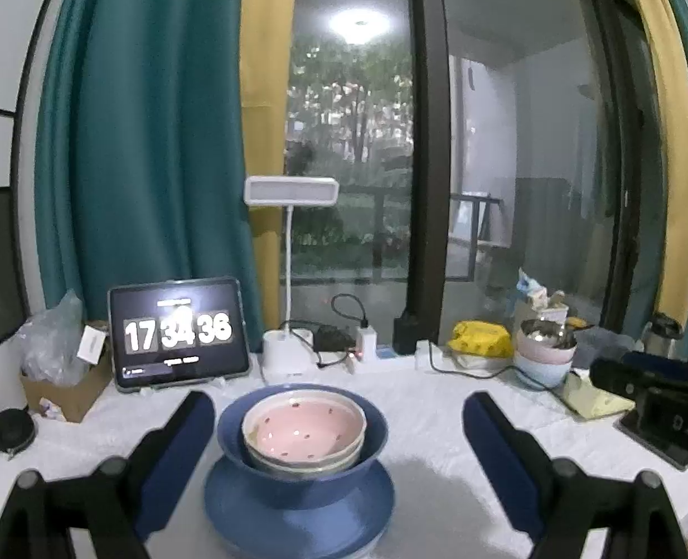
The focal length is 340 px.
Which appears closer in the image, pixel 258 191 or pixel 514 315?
pixel 258 191

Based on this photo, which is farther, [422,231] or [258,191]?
[422,231]

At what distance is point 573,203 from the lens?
2.975 feet

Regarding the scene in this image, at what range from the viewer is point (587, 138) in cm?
87.3

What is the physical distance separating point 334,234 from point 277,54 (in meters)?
0.414

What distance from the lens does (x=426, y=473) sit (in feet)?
1.187

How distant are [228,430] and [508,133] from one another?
0.920m

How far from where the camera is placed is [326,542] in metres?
0.246

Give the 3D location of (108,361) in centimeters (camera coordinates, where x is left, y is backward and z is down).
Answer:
(41.1, -48.1, 13.7)

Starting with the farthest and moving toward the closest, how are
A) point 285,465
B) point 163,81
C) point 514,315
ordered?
point 514,315 → point 163,81 → point 285,465

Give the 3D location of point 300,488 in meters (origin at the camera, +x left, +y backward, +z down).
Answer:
(0.035, -0.240, 0.170)

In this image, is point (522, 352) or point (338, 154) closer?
point (522, 352)

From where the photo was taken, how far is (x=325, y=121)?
2.322 ft

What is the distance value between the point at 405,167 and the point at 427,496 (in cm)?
68.8

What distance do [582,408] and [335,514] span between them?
0.422 meters

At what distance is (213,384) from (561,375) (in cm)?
61.1

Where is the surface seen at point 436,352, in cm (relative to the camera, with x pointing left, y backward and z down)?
(-18.6, -65.7, 14.5)

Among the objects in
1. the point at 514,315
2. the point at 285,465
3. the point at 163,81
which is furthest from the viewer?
the point at 514,315

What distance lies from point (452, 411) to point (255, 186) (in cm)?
47.1

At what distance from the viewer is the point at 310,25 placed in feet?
2.085

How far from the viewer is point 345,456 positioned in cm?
27.1

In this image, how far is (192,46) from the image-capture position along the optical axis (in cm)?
45.3

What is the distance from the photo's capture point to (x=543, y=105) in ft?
2.614
